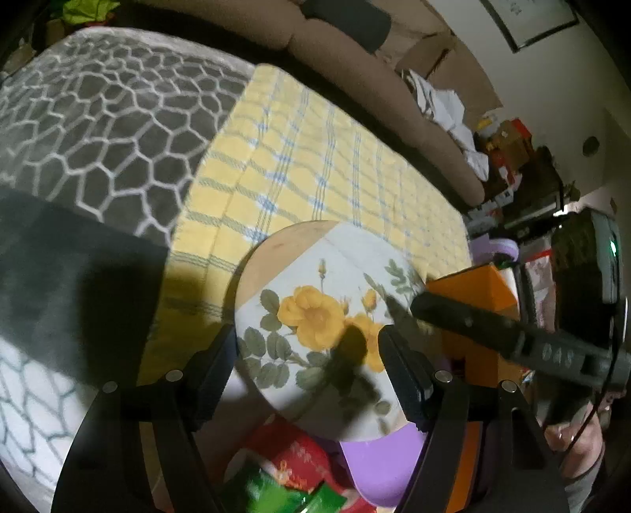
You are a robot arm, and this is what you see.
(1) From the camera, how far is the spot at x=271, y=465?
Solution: Approximately 9.5 centimeters.
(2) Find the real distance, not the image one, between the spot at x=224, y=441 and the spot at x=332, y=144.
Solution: Approximately 30.4 centimeters.
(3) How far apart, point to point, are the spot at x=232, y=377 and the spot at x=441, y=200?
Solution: Approximately 50.3 centimeters.
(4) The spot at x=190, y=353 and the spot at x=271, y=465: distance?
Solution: Approximately 7.7 centimeters.
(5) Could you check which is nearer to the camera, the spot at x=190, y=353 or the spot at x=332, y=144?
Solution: The spot at x=190, y=353.
